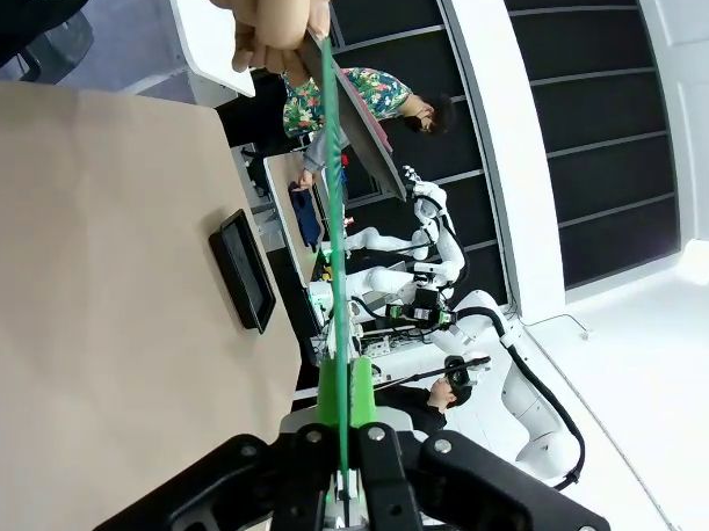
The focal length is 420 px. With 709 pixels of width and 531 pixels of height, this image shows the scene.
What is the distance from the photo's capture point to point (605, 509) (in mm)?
2160

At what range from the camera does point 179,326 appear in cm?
45.9

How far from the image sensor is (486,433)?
341.4 cm

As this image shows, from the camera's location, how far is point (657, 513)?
6.276 feet

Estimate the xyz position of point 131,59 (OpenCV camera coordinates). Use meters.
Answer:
(-1.071, -0.998, 1.659)

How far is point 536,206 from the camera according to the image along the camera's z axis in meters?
4.407

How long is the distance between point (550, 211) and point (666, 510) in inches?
133.74

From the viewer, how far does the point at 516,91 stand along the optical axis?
4046 mm

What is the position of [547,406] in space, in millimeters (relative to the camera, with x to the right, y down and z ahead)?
(441, 321, 855)

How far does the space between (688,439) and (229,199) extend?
11.669 feet

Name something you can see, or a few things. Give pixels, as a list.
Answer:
- PCB [335,217]

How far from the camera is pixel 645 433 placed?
2.588 m

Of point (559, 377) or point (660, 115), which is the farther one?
point (660, 115)

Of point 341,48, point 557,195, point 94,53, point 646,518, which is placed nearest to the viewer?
point 94,53

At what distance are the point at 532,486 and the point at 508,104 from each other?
4672 millimetres

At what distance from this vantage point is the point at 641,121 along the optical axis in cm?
427.1

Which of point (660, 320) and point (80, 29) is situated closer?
point (80, 29)

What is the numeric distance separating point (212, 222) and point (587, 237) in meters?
5.101
